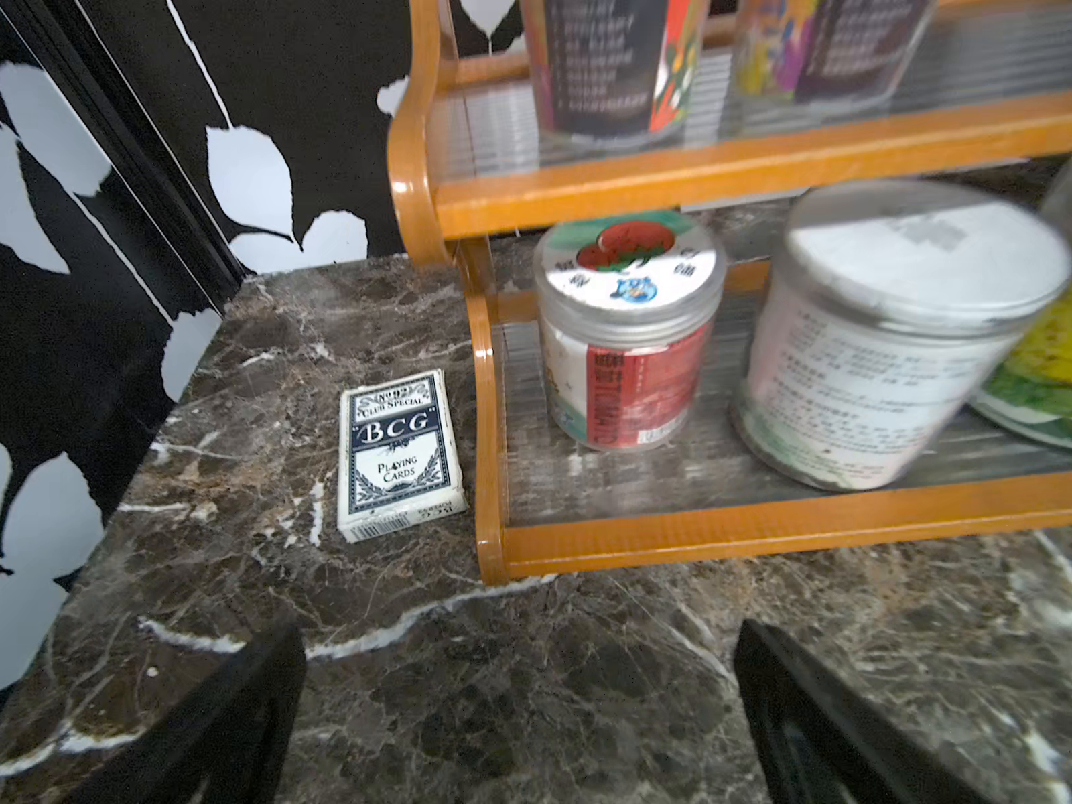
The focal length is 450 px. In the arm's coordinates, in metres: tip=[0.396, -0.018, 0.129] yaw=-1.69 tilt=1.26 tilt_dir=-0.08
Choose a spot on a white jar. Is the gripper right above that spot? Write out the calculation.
White jar: at (917, 272)
Going straight down, the gripper lands at: (555, 748)
Error right in the picture: about 0.135 m
Error up in the picture: about 0.100 m
Picture right, in the arm's axes = (cos(yaw), sin(yaw)) = (cos(-1.69), sin(-1.69)) = (-0.119, -0.993)
Picture up, in the arm's axes = (-sin(yaw), cos(yaw)) = (0.993, -0.119)
Move = error right * picture right + error up * picture up = 0.135 * (-0.119, -0.993) + 0.100 * (0.993, -0.119) = (0.083, -0.146) m
Target = tip + move = (0.396, -0.018) + (0.083, -0.146) = (0.479, -0.164) m
Distance to move = sqrt(0.083^2 + (-0.146)^2) = 0.168 m
Lined up (within 0.02 m)? 0.168 >= 0.02, so no
